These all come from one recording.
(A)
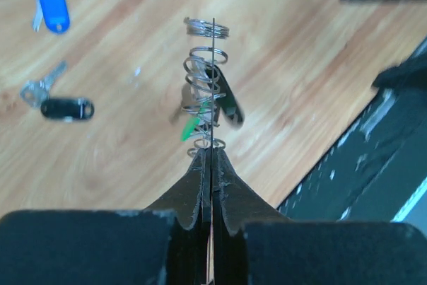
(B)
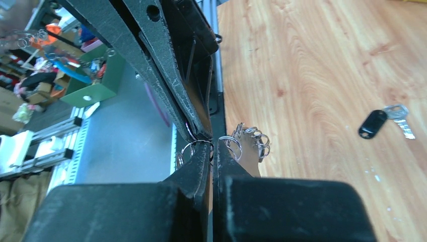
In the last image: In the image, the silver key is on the right.
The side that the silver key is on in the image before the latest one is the left.
